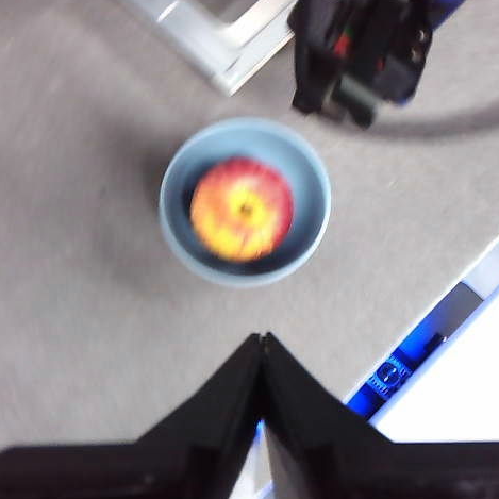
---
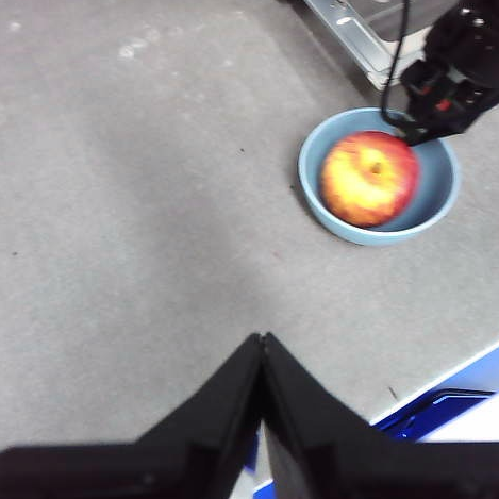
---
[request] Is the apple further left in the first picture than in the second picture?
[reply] Yes
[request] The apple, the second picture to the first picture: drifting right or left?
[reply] Left
